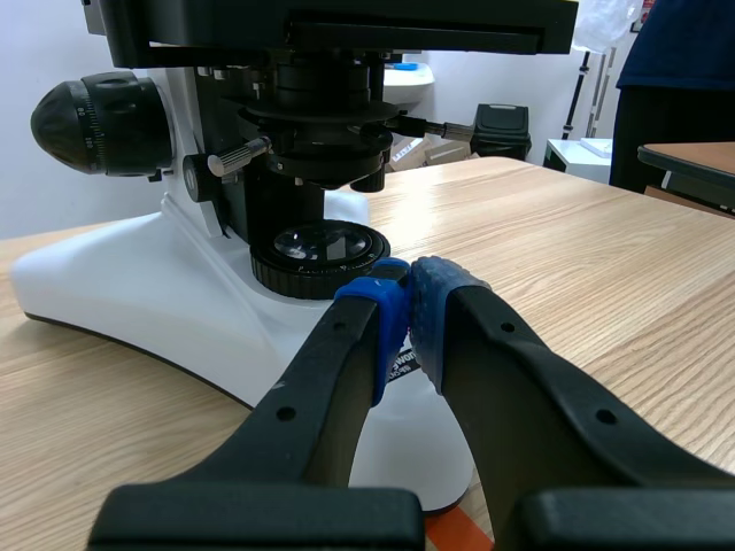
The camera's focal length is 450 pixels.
[request] Distance, the spot at pixel (69, 47) to the spot at pixel (426, 394)? [centimeters]
[reply] 120.3
[request] Which is closer: the spot at pixel (552, 124), the spot at pixel (69, 47)?
[reply] spot at pixel (69, 47)
[request] Measure the spot at pixel (137, 442) to the spot at pixel (552, 124), straight line. [centimeters]
[reply] 254.1
